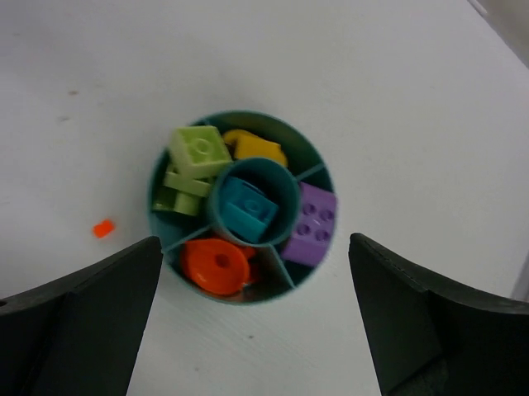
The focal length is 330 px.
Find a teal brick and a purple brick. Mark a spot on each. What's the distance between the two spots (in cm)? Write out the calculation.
Teal brick: pixel (249, 209), depth ≈ 23.5 cm
Purple brick: pixel (312, 223), depth ≈ 24.4 cm
Offset across the image ≈ 4.8 cm
Depth offset = 24.4 − 23.5 = 0.9 cm
Distance = √(offset across the image² + depth offset²) = √(4.8² + 0.9²) = 4.9 cm
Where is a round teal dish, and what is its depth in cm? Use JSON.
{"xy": [153, 187], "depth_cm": 22.9}
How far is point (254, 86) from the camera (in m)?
0.363
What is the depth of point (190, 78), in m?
0.341
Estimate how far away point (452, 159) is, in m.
0.438
